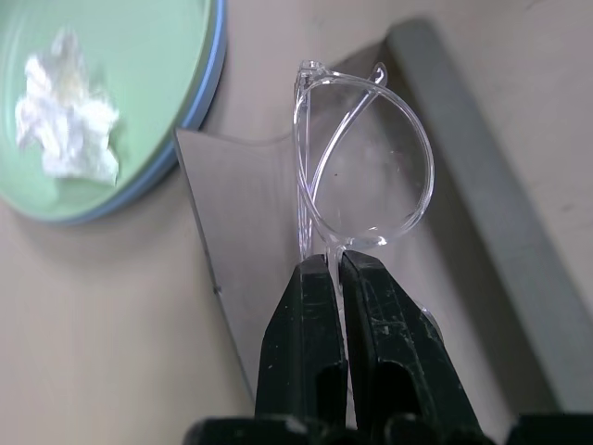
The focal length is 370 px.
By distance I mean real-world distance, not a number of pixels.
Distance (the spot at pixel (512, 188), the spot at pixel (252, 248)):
3.8 inches
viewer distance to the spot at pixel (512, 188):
4.7 inches
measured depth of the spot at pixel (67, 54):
8.4 inches
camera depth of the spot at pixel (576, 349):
4.1 inches
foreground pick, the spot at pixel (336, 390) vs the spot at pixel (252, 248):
The spot at pixel (336, 390)
